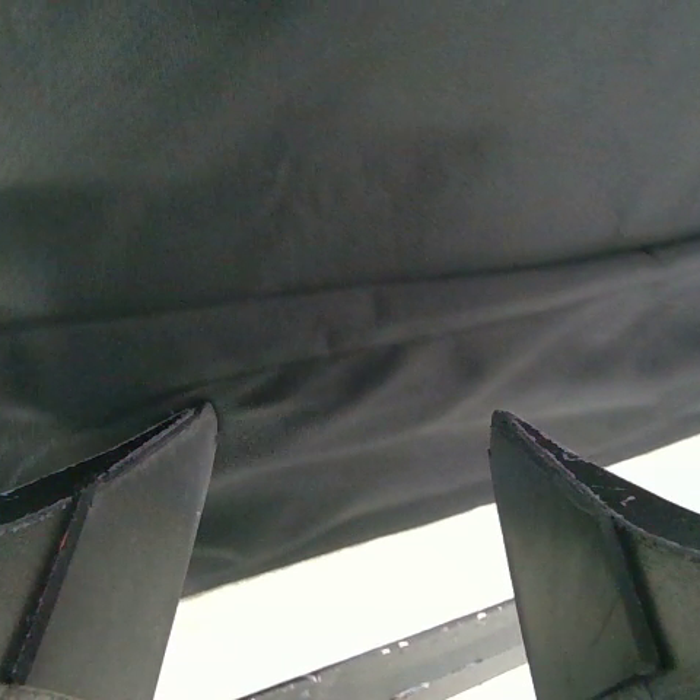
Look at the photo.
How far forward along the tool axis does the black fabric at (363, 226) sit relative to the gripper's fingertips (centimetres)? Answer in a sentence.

Counting only the direction the gripper points, the black fabric at (363, 226) is ahead of the jaw tips by 3.1 centimetres.

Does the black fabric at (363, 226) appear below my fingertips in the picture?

No.

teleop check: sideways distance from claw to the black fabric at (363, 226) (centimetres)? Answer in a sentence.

The lateral offset of the black fabric at (363, 226) from the gripper fingertips is 0.3 centimetres right.

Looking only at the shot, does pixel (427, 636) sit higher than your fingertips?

No.

